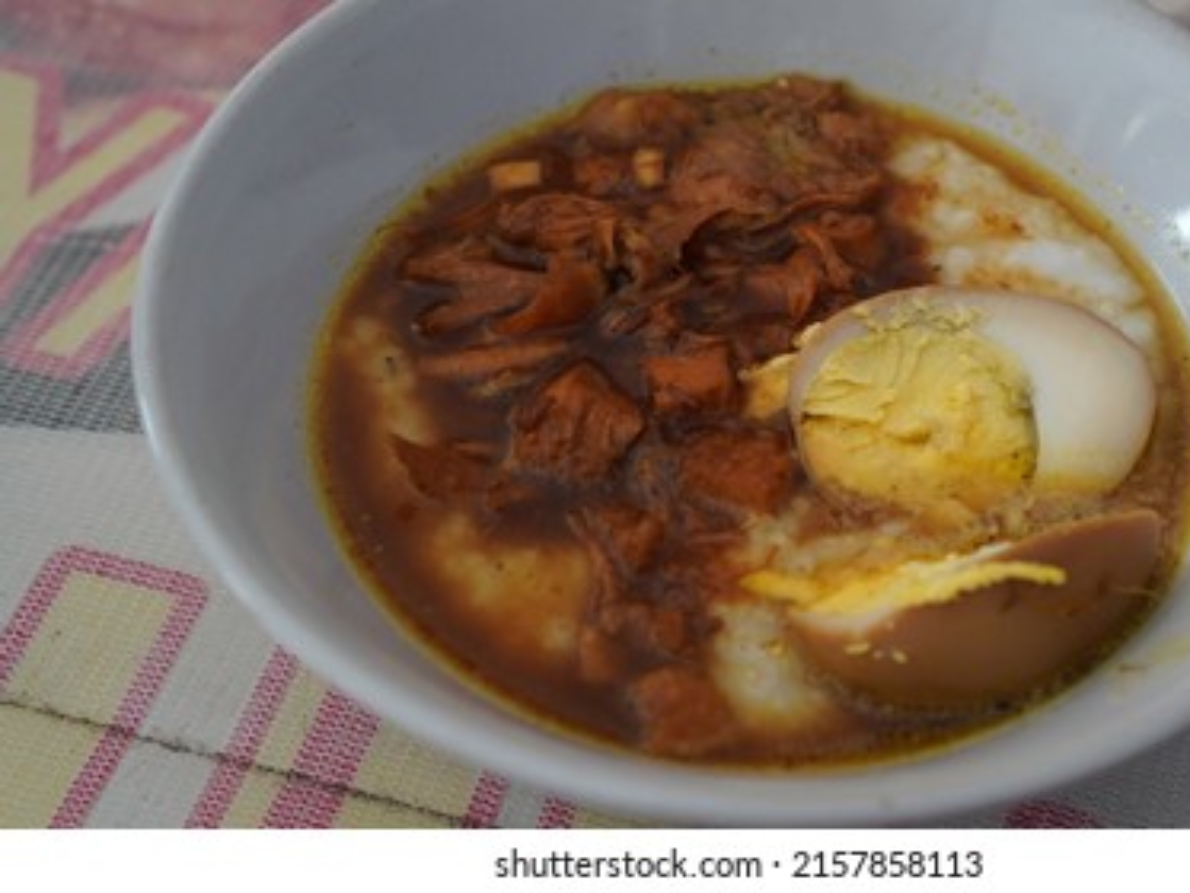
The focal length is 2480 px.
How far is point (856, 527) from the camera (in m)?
0.375
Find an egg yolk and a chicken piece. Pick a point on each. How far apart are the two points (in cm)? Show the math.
Egg yolk: at (920, 416), depth: about 38.3 cm
Chicken piece: at (575, 425), depth: about 38.1 cm
Gap in the image plane: about 5.3 cm
Depth gap = 38.3 - 38.1 = 0.2 cm
Total distance = sqrt(gap in the image plane^2 + depth gap^2) = sqrt(5.3^2 + 0.2^2) = 5.3 cm
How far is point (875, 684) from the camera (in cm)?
34.7
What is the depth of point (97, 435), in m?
0.414
